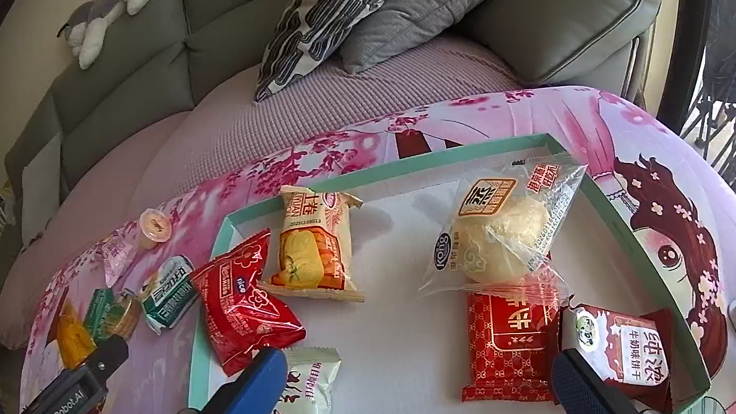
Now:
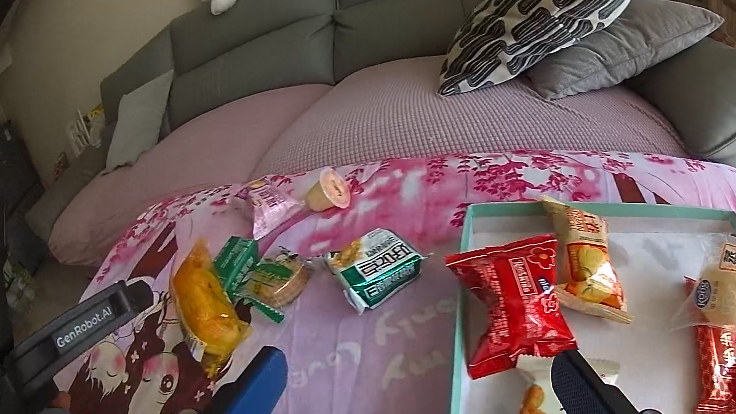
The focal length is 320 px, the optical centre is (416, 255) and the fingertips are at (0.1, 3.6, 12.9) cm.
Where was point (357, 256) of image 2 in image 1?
[154, 286]
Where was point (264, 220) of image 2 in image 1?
[112, 269]
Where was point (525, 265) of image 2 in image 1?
[229, 269]
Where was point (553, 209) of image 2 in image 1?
[283, 199]
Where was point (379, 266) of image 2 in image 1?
[165, 291]
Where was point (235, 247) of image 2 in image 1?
[96, 298]
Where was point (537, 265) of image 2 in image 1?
[239, 266]
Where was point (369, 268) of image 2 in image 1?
[159, 295]
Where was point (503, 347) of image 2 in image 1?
[230, 346]
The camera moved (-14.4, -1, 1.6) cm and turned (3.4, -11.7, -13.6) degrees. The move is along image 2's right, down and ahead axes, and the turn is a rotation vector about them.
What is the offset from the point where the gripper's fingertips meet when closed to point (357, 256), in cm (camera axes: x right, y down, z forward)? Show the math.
Same point in image 1: (154, 286)
Lens distortion: too large to triangulate
Depth by eye ≈ 24.0 cm
Right of the camera = (x - centre x) · depth / focal length = (357 - 416) · 24.0 / 320 = -4.4 cm
Down from the camera = (y - centre y) · depth / focal length = (256 - 255) · 24.0 / 320 = 0.1 cm
From the fingertips = (right, down, depth) - fingertips = (-4.4, 0.1, 24.0) - (0.1, 3.6, 12.9) = (-4.5, -3.5, 11.1) cm
Between the fingers? no
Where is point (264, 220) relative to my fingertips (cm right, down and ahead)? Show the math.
Same point in image 1: (112, 269)
Lens distortion: too large to triangulate
Depth by eye ≈ 30.1 cm
Right of the camera ≈ -15.6 cm
Down from the camera ≈ -3.7 cm
From the fingertips = (right, down, depth) - fingertips = (-15.6, -3.7, 30.1) - (0.1, 3.6, 12.9) = (-15.7, -7.3, 17.2) cm
Between the fingers? no
